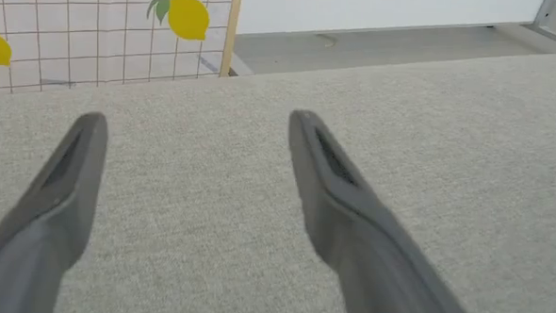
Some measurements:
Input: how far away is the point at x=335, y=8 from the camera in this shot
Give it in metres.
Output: 1.190m.
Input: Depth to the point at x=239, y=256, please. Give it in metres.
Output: 0.198m.
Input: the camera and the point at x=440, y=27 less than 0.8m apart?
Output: No.
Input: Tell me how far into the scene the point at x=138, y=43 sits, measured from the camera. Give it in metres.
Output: 0.790m.
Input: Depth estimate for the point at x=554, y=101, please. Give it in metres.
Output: 0.409m.
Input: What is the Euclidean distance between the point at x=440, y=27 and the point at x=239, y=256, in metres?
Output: 1.408m.
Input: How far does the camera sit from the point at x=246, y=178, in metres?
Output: 0.240m.
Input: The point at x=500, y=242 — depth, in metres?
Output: 0.244m.
